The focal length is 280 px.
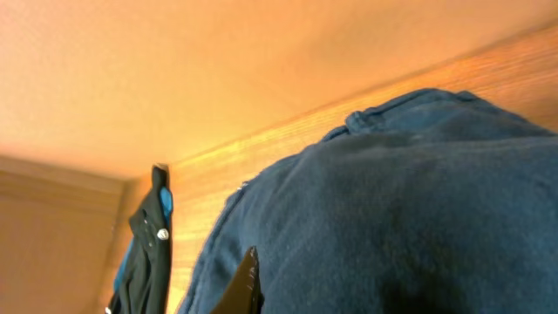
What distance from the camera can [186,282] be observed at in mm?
535

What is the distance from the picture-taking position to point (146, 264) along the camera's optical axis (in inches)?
24.44

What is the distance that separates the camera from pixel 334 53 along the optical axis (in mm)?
296

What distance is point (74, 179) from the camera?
0.871 metres

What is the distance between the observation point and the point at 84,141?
0.599 m

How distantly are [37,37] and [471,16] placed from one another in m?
0.419

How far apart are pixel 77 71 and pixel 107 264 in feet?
2.433

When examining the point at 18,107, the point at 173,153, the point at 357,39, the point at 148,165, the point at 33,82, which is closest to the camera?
the point at 357,39

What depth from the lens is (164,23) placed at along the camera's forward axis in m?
0.266

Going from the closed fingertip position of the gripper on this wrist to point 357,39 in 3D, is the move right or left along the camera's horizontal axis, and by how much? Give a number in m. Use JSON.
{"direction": "right", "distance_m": 0.080}

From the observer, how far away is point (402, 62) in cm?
30.4

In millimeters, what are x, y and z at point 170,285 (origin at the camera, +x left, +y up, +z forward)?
(216, -264, 574)

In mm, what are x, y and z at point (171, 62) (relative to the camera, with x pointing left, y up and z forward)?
(119, 107, 321)

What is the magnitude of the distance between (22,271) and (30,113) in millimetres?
544

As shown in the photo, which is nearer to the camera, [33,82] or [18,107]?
[33,82]

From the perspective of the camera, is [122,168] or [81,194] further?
[81,194]

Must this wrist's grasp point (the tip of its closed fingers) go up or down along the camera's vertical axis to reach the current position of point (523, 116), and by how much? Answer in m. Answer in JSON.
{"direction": "up", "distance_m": 0.069}

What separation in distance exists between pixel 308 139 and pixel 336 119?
5.2 centimetres

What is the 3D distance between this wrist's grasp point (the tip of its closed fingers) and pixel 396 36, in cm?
25.6

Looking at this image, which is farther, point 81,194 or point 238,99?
point 81,194

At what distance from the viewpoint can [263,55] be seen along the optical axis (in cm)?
30.4

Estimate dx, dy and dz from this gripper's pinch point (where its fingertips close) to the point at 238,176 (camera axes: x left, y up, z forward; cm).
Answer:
(6.8, -0.2, 41.8)

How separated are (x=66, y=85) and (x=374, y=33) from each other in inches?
15.42

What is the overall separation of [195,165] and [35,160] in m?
0.485

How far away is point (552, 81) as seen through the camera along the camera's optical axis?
23.4 centimetres

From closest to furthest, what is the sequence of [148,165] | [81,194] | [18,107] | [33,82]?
[33,82], [18,107], [148,165], [81,194]

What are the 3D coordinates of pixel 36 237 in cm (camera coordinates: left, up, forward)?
(67.6, -22.9, 78.9)
